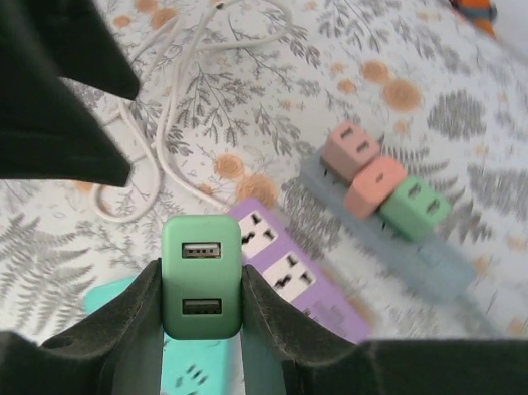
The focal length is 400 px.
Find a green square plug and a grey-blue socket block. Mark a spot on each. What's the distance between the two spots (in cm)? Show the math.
Green square plug: at (201, 245), depth: about 12.6 cm
Grey-blue socket block: at (429, 265), depth: about 33.3 cm
Difference across the image: about 19.2 cm
Depth difference = 33.3 - 12.6 = 20.7 cm
Straight-line distance = sqrt(difference across the image^2 + depth difference^2) = sqrt(19.2^2 + 20.7^2) = 28.2 cm
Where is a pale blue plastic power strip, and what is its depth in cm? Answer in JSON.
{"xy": [197, 367], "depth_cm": 31.3}
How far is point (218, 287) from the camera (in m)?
0.126
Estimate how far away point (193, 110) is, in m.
0.441
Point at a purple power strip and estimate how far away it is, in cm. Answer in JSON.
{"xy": [270, 250], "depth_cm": 34.7}
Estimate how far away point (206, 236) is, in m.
0.126
